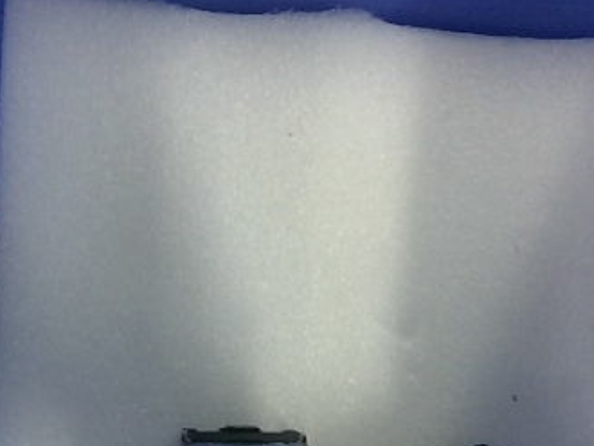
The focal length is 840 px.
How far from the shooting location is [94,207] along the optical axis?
20.4cm

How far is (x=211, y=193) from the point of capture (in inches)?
8.19

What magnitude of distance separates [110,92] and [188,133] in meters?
0.02

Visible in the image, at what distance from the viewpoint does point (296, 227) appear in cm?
21.0

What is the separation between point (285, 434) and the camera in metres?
0.20

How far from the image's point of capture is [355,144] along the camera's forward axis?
0.21 metres

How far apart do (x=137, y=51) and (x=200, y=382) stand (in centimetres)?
8.3

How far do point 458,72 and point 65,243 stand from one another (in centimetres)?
10.6

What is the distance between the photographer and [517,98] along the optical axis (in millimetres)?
218

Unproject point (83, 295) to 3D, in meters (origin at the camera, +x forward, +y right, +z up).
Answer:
(0.203, -0.053, -0.018)

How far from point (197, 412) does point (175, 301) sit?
1.13 inches

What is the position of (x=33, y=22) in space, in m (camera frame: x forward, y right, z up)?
(0.203, -0.063, 0.048)

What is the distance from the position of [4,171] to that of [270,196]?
6.5 centimetres

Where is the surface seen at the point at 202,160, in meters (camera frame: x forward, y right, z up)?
(0.208, -0.023, 0.015)

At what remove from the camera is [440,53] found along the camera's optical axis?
0.708 ft

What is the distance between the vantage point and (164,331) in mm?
206

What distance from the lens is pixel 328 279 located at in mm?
211
